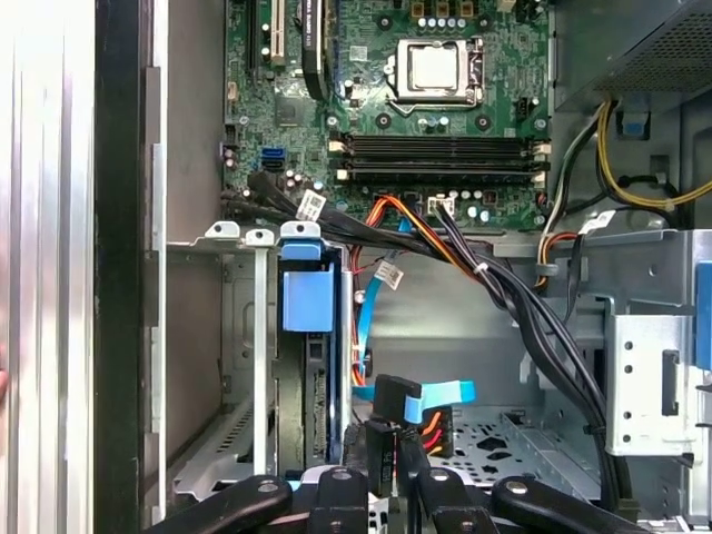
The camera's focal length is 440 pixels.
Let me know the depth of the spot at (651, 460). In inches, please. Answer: 8.2
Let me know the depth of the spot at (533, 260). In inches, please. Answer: 13.4
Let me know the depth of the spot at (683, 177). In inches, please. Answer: 13.2
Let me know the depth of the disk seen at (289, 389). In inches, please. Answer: 7.8
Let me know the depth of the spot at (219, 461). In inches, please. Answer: 8.9
